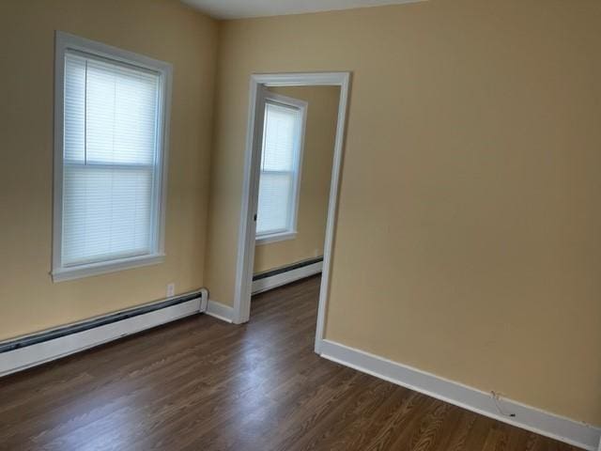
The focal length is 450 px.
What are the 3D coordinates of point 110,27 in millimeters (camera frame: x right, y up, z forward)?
(-1248, 1297, 2932)

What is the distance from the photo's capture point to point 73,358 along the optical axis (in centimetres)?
301

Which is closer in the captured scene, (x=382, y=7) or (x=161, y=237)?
(x=382, y=7)

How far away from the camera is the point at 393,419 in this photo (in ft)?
8.68

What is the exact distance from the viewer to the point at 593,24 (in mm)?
2352

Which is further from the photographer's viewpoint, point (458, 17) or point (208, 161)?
point (208, 161)

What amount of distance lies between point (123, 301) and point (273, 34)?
2.34m

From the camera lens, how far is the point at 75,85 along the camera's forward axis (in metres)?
2.83

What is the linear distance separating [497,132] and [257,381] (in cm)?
216

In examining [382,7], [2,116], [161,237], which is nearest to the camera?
[2,116]

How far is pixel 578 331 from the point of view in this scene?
99.4 inches

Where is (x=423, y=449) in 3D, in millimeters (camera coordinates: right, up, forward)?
(658, -1202, 2396)

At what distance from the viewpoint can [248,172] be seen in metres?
3.68

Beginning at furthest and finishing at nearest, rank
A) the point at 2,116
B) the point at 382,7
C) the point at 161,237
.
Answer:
the point at 161,237 → the point at 382,7 → the point at 2,116

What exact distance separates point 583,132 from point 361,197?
135cm

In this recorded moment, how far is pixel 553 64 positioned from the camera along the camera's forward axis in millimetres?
2461

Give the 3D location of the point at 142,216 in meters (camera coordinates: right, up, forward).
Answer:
(-1.23, 0.07, 3.46)

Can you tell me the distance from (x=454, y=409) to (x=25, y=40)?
3356 mm

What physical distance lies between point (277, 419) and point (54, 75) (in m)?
2.42

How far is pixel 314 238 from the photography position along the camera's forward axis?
222 inches

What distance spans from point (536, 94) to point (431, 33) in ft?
2.43

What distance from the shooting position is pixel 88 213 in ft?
10.0
